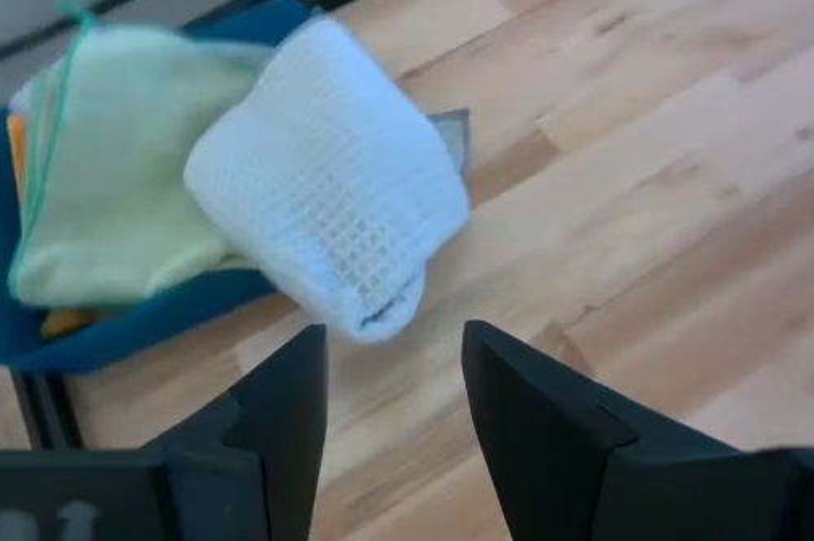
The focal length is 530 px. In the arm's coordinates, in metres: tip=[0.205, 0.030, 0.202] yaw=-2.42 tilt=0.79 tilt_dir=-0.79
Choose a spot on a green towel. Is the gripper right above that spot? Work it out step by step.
Green towel: pixel (124, 102)
Where the gripper would land: (387, 445)
Error right in the image ≈ -0.152 m
Error up in the image ≈ 0.190 m
Image right, in the arm's axes = (cos(yaw), sin(yaw)) = (cos(-2.42), sin(-2.42)) = (-0.751, -0.661)
Image up, in the arm's axes = (-sin(yaw), cos(yaw)) = (0.661, -0.751)
Move = error right × image right + error up × image up = -0.152 × (-0.751, -0.661) + 0.190 × (0.661, -0.751) = (0.240, -0.042) m
Target = tip + move = (0.205, 0.030) + (0.240, -0.042) = (0.445, -0.012) m
Length of the move = √(0.240² + (-0.042)²) = 0.244 m
Lined up (within 0.02 m)? 0.244 ≥ 0.02, so no
